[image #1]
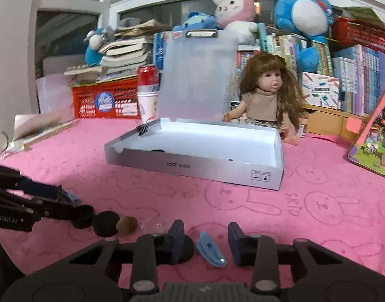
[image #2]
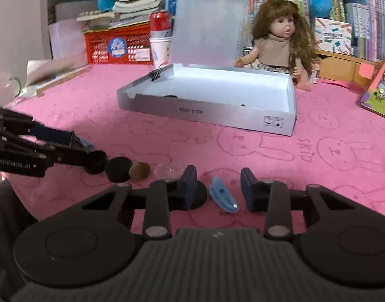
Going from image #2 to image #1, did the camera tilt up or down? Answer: up
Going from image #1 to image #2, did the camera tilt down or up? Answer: down
